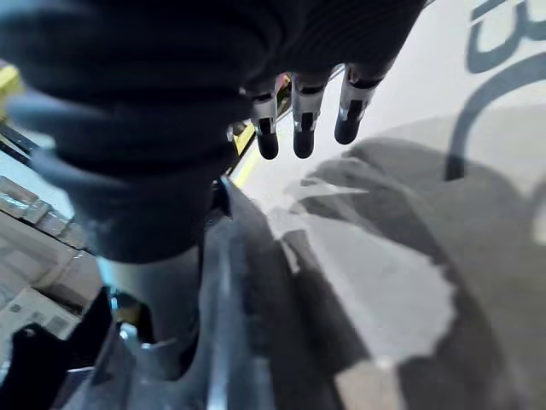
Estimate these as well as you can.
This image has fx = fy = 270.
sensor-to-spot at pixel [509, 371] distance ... 6.8 centimeters.
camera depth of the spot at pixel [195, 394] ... 10.3 centimeters.
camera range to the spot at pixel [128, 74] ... 4.4 centimeters.
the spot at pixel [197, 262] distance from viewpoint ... 7.7 centimeters.
